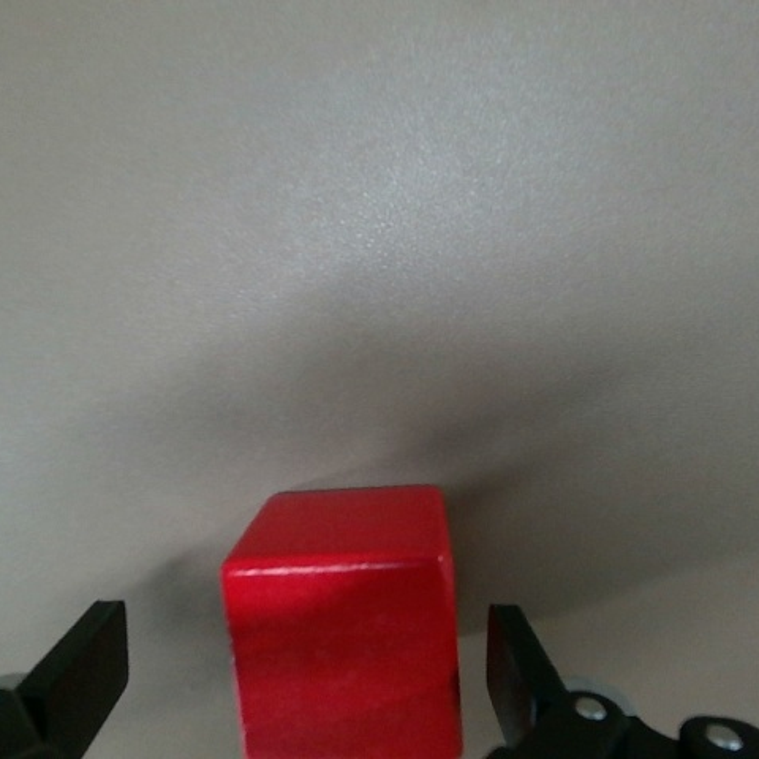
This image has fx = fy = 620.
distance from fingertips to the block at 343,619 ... 0.043 m
